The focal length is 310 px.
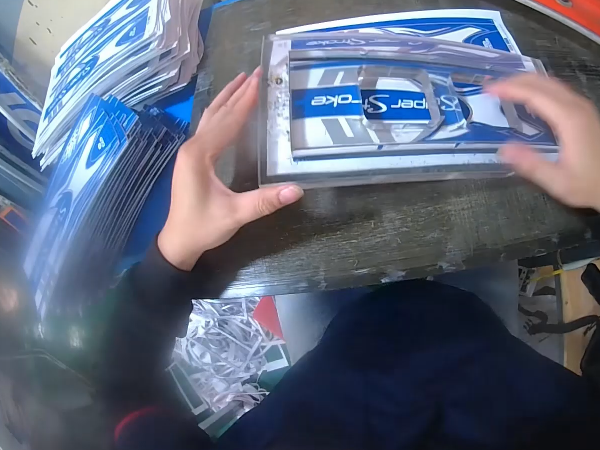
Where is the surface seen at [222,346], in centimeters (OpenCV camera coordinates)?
(-38.8, 57.0, 135.7)

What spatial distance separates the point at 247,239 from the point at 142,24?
357mm

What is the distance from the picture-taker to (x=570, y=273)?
0.467 meters

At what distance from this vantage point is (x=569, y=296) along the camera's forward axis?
461 millimetres

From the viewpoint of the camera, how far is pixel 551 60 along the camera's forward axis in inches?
9.99

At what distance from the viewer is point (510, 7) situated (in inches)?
11.04

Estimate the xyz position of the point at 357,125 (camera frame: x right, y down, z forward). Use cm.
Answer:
(4.5, -8.0, 23.5)

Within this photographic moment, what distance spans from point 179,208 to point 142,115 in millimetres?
248

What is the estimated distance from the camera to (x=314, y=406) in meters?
0.234

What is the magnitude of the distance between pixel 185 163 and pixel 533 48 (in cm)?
42.7

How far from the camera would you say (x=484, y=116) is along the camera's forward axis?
24.5cm

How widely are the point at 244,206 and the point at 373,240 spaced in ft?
0.407

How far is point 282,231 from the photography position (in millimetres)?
302

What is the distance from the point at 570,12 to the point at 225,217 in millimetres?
465

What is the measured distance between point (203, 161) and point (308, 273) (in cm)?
13.8

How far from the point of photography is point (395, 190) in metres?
0.281

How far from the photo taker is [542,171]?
172 mm

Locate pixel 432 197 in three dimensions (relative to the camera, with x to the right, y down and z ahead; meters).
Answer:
(0.124, -0.026, 0.270)
